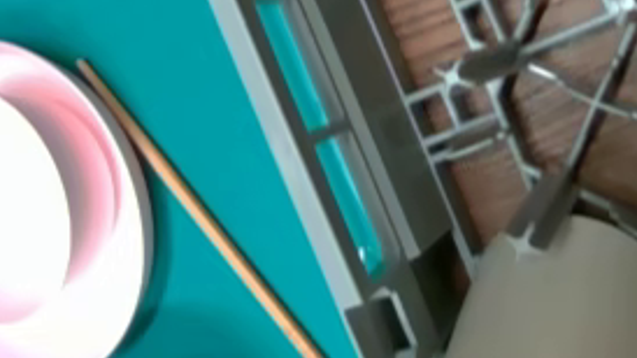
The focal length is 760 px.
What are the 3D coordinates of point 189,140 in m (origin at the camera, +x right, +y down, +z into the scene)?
(-0.061, -0.019, 0.371)

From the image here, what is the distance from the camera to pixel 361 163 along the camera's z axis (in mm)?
266

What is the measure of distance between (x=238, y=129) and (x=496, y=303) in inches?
6.45

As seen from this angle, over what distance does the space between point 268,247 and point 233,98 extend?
0.07 metres

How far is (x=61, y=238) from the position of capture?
0.38 metres

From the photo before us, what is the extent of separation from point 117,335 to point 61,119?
11.1 cm

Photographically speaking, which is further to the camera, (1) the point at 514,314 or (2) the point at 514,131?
(2) the point at 514,131

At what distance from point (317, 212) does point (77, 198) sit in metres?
0.17

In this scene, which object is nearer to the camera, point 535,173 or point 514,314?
point 514,314

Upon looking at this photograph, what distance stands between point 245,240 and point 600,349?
19.2cm

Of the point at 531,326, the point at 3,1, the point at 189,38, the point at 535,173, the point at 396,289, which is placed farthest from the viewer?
the point at 3,1

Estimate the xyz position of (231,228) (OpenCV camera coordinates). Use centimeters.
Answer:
(-4.1, 2.4, 37.2)

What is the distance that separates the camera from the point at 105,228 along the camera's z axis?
375mm

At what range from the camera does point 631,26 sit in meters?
0.27

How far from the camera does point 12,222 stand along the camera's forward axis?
1.303ft

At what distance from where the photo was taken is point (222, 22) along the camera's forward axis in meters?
0.23

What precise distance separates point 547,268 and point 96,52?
0.827ft

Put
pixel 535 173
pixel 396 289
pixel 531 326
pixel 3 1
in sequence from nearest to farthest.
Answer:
1. pixel 531 326
2. pixel 396 289
3. pixel 535 173
4. pixel 3 1

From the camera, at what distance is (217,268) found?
38.1 cm

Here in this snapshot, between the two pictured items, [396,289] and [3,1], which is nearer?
[396,289]

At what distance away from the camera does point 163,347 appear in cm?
40.9

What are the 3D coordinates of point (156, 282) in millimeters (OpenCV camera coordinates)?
(-82, 53, 401)

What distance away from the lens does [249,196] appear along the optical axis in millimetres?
363
